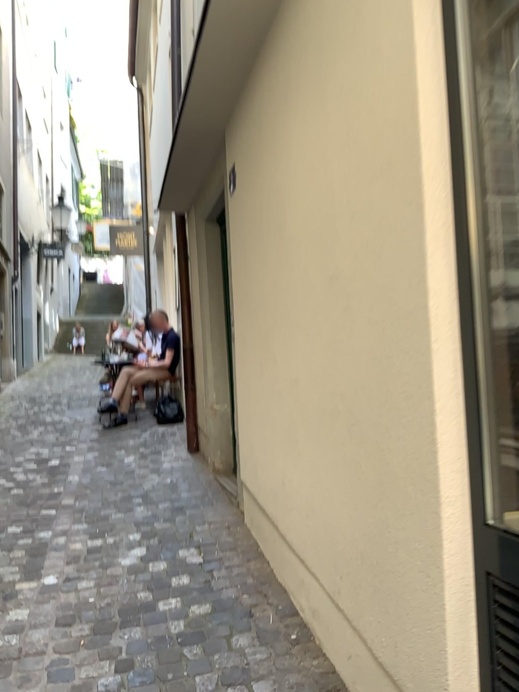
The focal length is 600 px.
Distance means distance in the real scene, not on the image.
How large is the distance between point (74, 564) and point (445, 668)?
2.25 metres

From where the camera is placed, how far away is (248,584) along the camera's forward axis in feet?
9.24

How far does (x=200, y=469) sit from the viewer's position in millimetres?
4917

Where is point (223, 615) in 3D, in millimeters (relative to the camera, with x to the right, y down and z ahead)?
(-152, 1134, 2540)

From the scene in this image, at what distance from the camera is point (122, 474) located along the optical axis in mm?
4787

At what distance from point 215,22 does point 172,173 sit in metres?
1.99

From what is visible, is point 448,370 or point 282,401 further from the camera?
point 282,401

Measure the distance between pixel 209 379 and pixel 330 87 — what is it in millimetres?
3245

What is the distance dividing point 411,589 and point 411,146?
1.10 meters

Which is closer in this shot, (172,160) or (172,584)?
(172,584)

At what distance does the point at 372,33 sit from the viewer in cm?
164

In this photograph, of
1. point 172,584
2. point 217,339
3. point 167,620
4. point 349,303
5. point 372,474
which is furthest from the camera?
point 217,339

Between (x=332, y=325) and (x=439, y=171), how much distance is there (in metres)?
0.72

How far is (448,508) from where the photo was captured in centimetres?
137

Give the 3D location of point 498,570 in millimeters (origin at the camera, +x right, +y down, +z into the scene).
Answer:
(508, 476, 1280)

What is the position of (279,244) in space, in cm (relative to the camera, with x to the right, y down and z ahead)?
(9, -45, 263)

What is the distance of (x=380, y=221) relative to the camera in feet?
5.33

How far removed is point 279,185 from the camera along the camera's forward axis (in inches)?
102

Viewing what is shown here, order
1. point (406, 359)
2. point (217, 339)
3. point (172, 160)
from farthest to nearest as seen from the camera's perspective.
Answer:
1. point (217, 339)
2. point (172, 160)
3. point (406, 359)

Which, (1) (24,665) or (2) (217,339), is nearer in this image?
(1) (24,665)

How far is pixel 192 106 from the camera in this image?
3.51 meters

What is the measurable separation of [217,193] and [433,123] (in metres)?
3.14

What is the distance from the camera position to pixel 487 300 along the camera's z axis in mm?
1461
